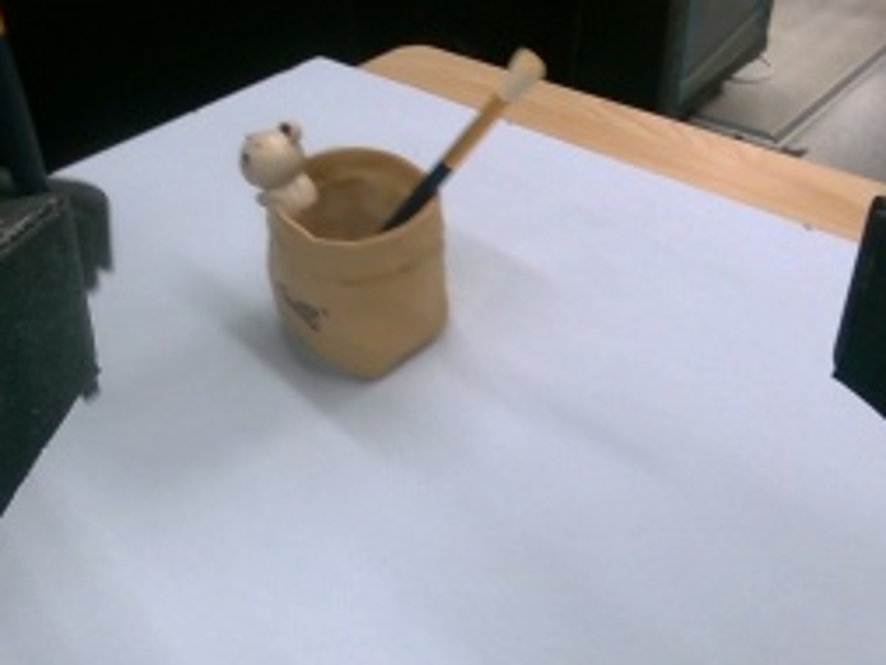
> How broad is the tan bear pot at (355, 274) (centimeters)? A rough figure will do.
Looks like 7 cm.
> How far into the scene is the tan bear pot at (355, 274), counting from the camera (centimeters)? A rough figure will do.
That's 30 cm.
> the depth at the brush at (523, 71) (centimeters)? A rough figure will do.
The brush at (523, 71) sits about 28 cm away.
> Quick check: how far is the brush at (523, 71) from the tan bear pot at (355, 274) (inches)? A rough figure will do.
They're about 4 in apart.
